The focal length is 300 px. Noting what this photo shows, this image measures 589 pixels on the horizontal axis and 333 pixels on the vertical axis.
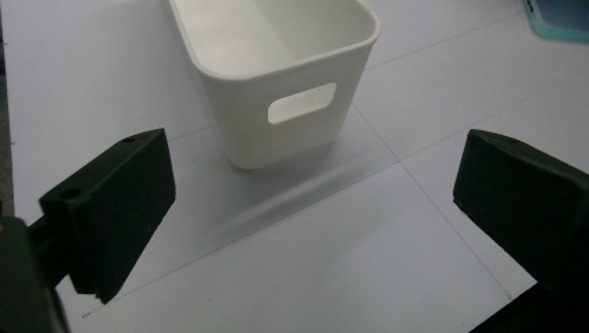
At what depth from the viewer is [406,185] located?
0.215 m

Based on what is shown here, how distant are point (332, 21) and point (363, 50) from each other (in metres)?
0.059

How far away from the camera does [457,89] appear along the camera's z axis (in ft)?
0.869

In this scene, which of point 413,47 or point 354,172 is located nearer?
point 354,172

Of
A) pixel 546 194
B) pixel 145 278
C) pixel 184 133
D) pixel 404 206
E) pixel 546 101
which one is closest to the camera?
pixel 546 194

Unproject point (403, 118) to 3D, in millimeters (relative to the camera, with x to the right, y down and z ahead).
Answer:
(89, -39, 246)

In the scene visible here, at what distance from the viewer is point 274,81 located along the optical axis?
13.9cm

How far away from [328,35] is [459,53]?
0.162 m

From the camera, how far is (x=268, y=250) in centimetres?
18.7

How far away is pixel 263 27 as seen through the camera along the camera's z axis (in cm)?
29.3

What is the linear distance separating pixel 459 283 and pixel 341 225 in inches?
3.08

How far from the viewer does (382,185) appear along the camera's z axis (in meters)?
0.214

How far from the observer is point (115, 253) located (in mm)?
66

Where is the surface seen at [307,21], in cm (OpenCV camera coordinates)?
(1.0, -11.1, 22.8)

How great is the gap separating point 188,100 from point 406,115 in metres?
0.179

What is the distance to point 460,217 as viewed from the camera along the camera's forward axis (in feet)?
0.668

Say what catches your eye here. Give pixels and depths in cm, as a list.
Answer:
- phone (560, 17): 32.3 cm
- white bin (278, 77): 13.7 cm

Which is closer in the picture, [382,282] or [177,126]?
[382,282]
